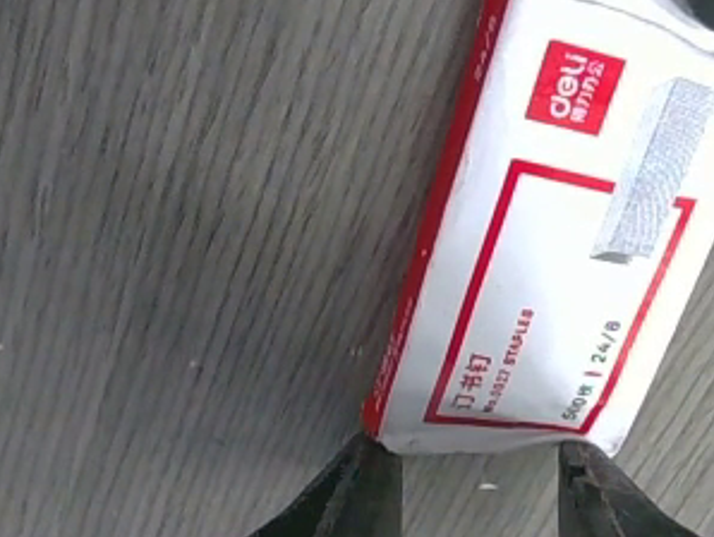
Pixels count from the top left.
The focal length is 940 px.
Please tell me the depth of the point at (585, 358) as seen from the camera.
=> 0.132 metres.
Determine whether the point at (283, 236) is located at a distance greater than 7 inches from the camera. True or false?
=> False.
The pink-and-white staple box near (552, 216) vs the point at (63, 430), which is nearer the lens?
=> The pink-and-white staple box near (552, 216).
